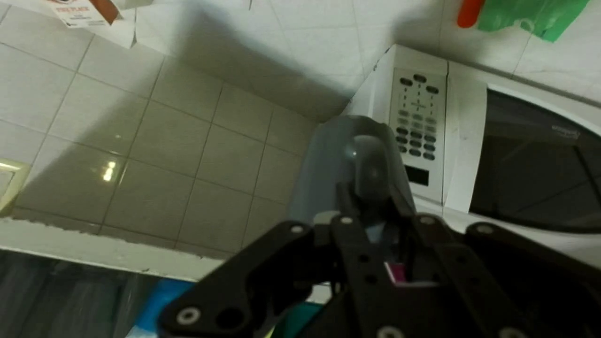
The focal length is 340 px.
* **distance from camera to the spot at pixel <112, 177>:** 21 in
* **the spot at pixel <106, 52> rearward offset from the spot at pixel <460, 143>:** 6 in
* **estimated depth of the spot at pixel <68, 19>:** 21 in
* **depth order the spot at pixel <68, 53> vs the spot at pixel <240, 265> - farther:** the spot at pixel <68, 53>
